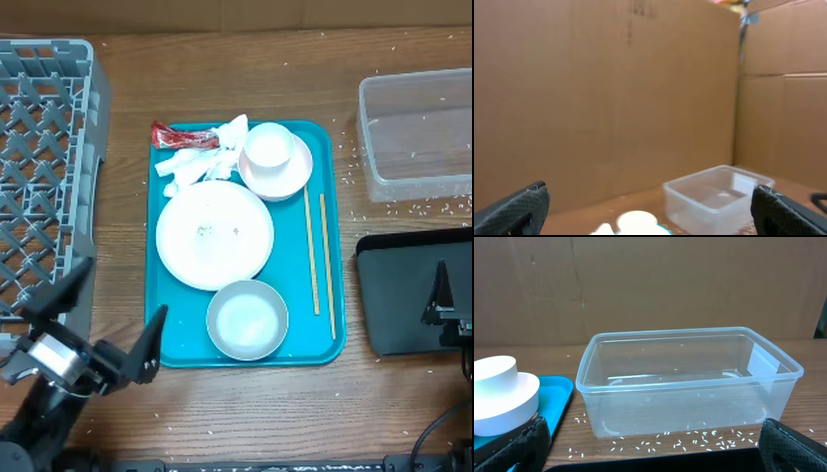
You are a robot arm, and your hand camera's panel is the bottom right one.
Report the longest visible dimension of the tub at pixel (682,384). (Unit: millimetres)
304mm
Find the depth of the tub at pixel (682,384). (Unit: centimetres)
28.5cm
